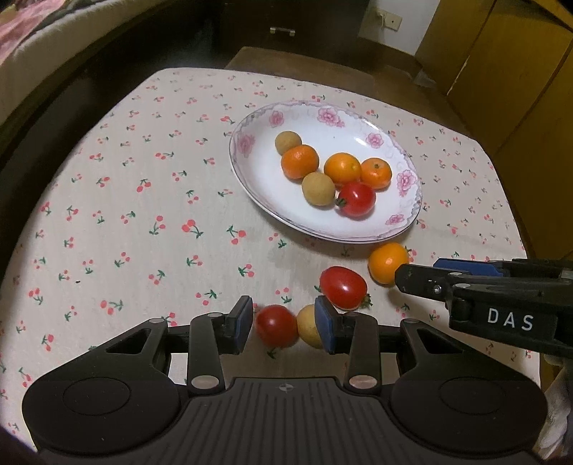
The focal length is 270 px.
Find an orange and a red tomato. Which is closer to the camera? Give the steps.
Orange: pixel (299, 160), depth ≈ 22.4 cm
Red tomato: pixel (275, 323), depth ≈ 16.3 cm
Comparison: 16.3 < 22.4
Closer to the camera: red tomato
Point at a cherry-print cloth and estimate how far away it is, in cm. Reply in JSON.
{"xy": [146, 225], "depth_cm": 20.3}
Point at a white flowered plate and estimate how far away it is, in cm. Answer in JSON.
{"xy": [329, 128], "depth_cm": 28.8}
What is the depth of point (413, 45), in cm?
103.6
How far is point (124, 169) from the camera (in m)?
0.225
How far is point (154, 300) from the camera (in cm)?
17.6
